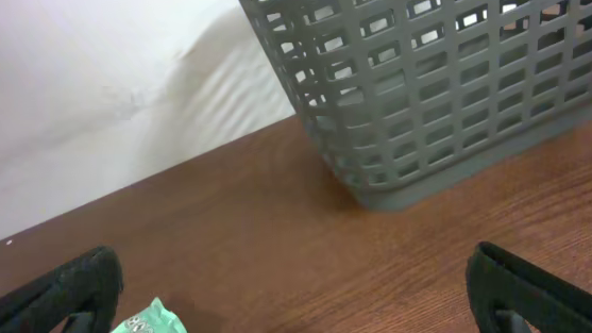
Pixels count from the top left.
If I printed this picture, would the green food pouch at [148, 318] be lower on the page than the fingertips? yep
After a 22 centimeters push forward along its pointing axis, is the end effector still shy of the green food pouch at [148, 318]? nope
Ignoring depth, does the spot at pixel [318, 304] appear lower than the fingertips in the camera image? yep
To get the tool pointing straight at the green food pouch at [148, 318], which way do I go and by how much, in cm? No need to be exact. 14 to the left, 21 down
